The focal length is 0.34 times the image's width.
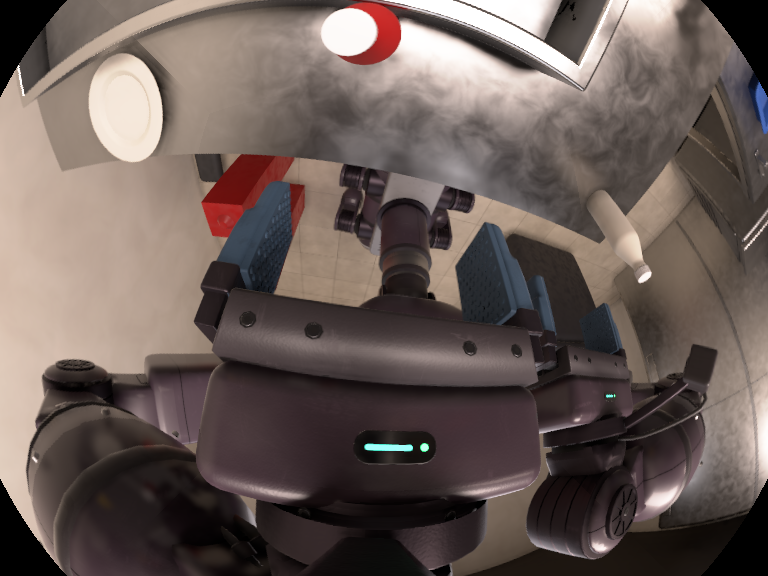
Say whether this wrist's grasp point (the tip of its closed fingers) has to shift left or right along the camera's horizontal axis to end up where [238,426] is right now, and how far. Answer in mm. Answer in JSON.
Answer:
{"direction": "left", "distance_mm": 32}

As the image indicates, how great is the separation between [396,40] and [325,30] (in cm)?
10.2

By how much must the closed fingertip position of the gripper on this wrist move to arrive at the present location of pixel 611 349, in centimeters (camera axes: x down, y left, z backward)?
(8.8, -21.1, -4.1)

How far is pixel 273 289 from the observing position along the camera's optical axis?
4.35 inches

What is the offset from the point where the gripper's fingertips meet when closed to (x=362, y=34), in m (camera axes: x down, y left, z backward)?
(-0.120, 0.013, 0.028)

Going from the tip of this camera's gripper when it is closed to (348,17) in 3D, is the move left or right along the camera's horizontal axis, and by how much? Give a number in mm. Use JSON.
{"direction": "left", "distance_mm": 21}

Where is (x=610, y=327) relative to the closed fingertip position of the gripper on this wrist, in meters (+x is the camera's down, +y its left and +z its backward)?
(0.068, -0.215, -0.049)

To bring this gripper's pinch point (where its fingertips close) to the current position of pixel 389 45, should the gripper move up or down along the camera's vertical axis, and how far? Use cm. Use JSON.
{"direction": "up", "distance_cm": 18.1}

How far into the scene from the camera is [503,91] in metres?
0.289

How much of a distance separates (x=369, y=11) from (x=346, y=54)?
3.21 inches

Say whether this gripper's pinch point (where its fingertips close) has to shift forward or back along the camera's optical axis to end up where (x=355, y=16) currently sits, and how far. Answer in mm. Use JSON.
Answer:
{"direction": "back", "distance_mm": 38}

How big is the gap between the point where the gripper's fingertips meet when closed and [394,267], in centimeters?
57.7

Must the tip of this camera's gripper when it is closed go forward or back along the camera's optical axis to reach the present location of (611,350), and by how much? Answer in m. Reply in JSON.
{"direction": "forward", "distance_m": 0.041}

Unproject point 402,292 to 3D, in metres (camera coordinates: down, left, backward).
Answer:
(0.012, -0.048, -0.667)

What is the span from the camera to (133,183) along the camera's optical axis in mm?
741

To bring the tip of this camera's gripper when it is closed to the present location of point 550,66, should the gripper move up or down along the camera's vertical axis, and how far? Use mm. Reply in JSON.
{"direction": "up", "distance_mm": 213}

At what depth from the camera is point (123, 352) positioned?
0.806 meters

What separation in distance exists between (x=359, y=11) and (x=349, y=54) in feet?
0.100

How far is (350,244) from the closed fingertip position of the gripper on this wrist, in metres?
1.789

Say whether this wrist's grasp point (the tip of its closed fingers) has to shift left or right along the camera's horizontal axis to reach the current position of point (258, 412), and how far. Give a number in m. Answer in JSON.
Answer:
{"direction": "left", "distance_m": 0.028}
